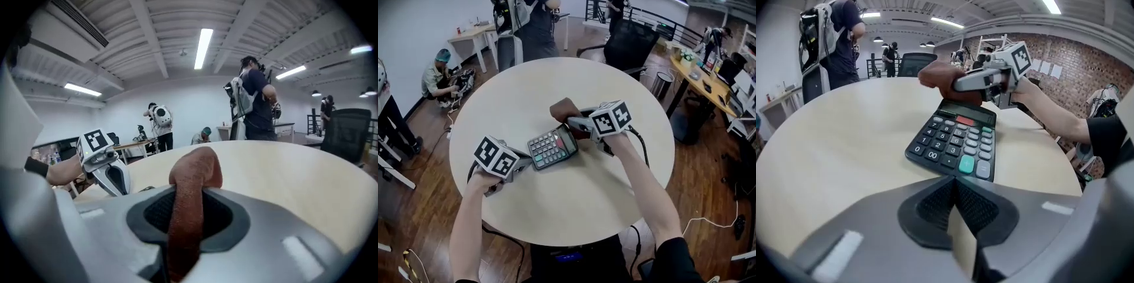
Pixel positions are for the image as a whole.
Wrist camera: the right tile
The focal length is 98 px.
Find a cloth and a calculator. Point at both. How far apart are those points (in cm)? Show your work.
Cloth: pixel (939, 79), depth ≈ 16.6 cm
Calculator: pixel (958, 143), depth ≈ 14.7 cm
Difference in the image plane ≈ 11.6 cm
Depth difference = 16.6 - 14.7 = 1.9 cm
Distance = √(difference in the image plane² + depth difference²) = √(11.6² + 1.9²) = 11.8 cm
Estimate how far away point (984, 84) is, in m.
0.181
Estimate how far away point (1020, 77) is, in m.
0.169
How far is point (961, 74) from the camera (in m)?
0.185
